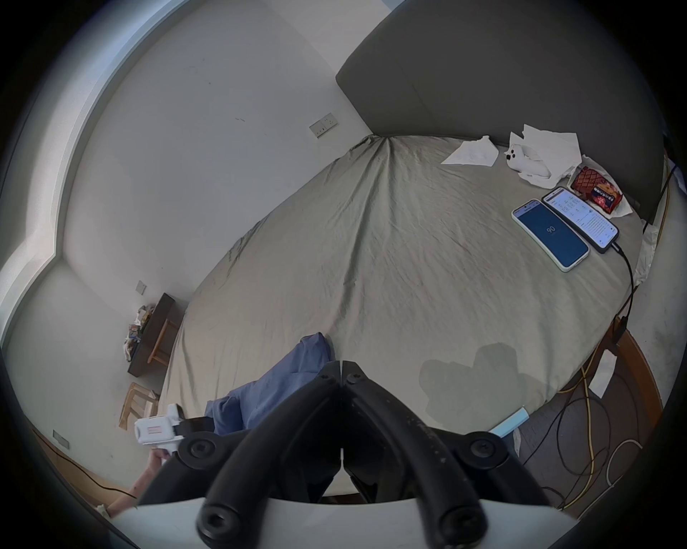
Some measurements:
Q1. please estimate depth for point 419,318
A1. 28.5 centimetres

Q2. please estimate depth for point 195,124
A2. 85.2 centimetres

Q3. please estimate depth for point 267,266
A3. 74.9 centimetres

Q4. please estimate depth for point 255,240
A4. 112.0 centimetres

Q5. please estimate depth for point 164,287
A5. 144.4 centimetres

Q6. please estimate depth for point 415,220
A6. 42.0 centimetres

